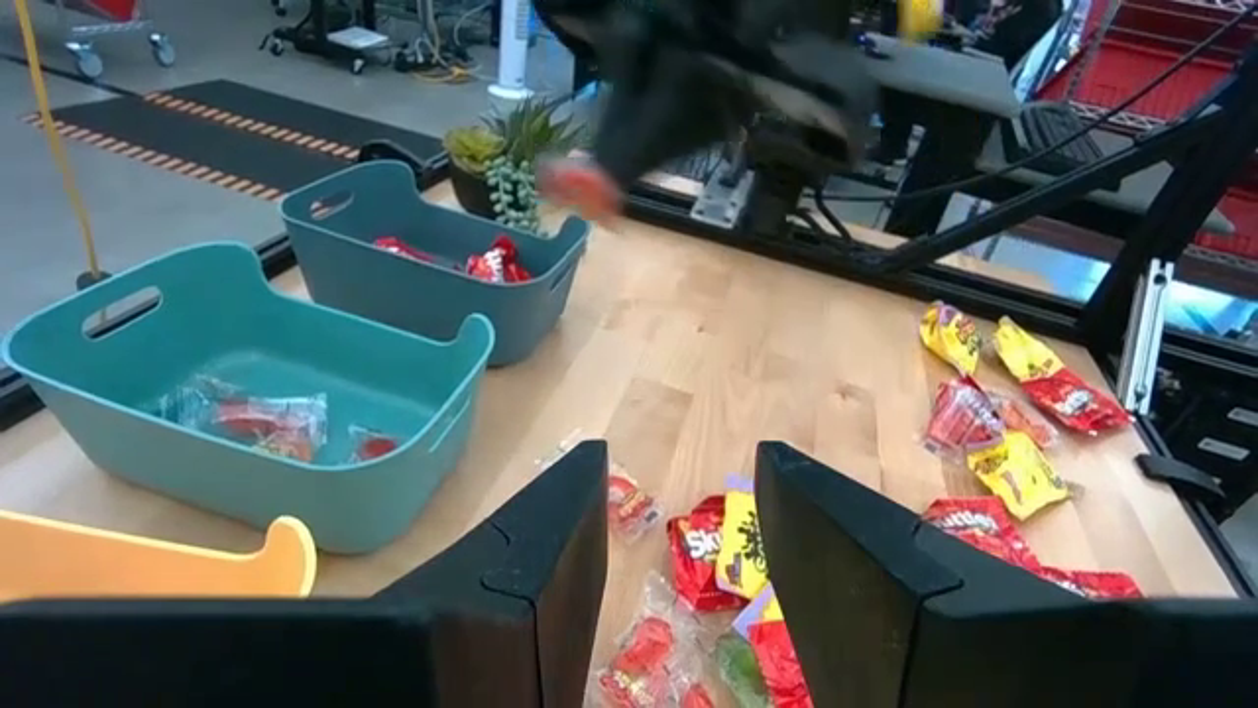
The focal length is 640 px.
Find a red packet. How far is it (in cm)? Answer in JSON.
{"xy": [692, 530], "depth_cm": 35.1}
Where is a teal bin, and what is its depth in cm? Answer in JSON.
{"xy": [221, 327], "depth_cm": 39.9}
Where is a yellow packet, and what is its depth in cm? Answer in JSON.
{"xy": [1011, 469], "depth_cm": 44.8}
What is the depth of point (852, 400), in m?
0.510
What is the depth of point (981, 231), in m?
0.644
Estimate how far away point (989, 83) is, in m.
1.084
